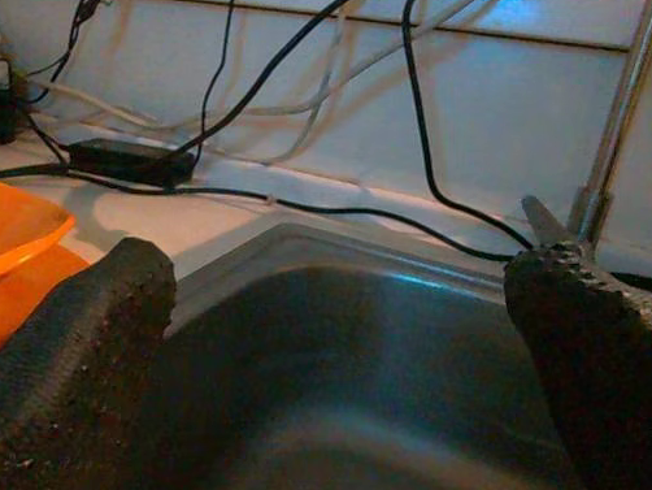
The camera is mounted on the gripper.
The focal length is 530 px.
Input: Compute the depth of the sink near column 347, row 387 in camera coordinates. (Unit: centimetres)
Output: 48.2 cm from the camera.
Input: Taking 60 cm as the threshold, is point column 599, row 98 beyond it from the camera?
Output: no
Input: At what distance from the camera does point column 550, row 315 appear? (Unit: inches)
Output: That's 3.5 in.
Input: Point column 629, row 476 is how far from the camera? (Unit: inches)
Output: The depth is 2.8 in.
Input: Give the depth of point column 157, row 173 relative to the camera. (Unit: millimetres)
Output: 558 mm or so.
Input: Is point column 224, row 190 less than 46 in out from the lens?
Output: yes
